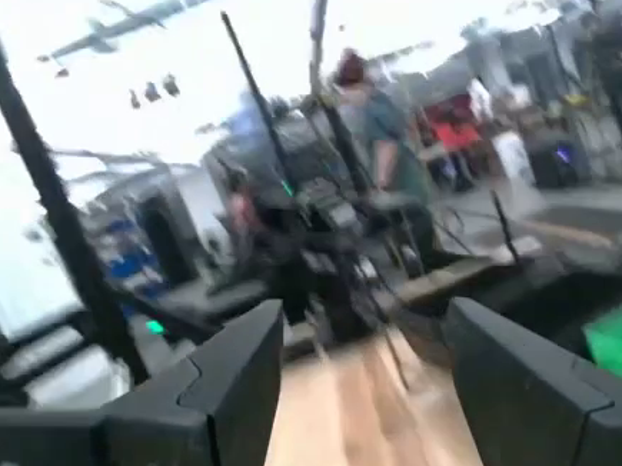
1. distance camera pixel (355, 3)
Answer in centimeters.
356.8
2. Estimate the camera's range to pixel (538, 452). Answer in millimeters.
67
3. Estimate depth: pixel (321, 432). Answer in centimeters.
56.2
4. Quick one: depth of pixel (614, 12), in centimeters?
342.3
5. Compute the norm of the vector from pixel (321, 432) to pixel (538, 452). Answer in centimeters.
53.9
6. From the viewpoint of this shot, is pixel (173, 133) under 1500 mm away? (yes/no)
No.
